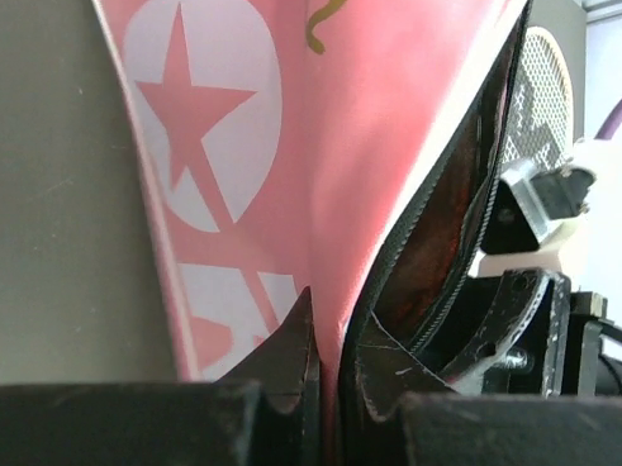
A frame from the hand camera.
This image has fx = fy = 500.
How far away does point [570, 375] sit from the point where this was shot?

Relative to the camera, point [570, 375] sits at a depth of 19.6 cm.

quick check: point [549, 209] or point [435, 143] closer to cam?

Between point [549, 209] and point [435, 143], the one that comes first in depth is point [435, 143].

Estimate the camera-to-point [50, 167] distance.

The distance from the camera to point [50, 167] is 23.1 cm.

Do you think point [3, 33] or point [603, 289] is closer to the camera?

In this photo, of point [3, 33] and point [603, 289], the one closer to the camera is point [3, 33].

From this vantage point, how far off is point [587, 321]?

In this image, the depth of point [587, 321] is roughly 19.5 cm.

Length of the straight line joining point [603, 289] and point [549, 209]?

The distance from point [603, 289] to point [549, 209] is 57.9 cm.

